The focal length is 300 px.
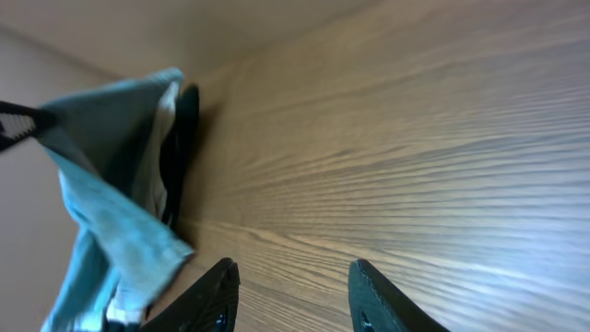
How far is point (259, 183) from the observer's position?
1.585 feet

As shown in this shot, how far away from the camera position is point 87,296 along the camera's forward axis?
0.570m

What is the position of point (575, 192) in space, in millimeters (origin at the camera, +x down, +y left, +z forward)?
(22, -225, 236)

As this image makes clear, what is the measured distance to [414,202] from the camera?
0.314 m

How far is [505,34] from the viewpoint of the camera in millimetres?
315

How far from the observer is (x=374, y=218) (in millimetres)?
337

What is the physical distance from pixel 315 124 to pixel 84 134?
352 millimetres

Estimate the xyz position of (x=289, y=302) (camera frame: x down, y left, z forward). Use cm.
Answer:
(17.1, 0.4, 36.9)

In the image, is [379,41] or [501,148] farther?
[379,41]

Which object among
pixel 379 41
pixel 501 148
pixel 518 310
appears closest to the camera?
pixel 518 310

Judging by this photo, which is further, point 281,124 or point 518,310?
point 281,124

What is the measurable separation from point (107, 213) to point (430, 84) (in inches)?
19.36

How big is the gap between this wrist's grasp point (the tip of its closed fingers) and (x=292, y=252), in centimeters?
30.8

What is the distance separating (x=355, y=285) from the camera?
0.287 feet

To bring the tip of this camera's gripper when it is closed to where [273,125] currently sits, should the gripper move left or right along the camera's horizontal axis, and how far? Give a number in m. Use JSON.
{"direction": "left", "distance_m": 0.032}

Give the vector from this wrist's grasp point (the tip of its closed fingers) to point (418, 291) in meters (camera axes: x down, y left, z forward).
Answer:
(0.086, -0.120, 0.187)

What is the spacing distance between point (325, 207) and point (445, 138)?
16.0 cm

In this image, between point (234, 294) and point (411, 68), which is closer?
point (234, 294)

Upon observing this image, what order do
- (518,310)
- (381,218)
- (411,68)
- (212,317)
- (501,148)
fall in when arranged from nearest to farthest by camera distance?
(212,317), (518,310), (501,148), (381,218), (411,68)

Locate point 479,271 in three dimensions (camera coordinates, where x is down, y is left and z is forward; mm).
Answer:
(93, -163, 257)

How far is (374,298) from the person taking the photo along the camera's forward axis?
0.068m

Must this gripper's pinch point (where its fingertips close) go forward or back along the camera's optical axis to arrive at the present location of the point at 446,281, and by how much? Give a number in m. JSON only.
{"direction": "forward", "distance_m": 0.175}

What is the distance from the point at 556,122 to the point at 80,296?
0.760 meters

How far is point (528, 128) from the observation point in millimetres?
272

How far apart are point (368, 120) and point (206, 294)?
0.355m

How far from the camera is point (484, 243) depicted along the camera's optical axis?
0.262m

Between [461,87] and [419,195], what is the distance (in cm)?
12.8
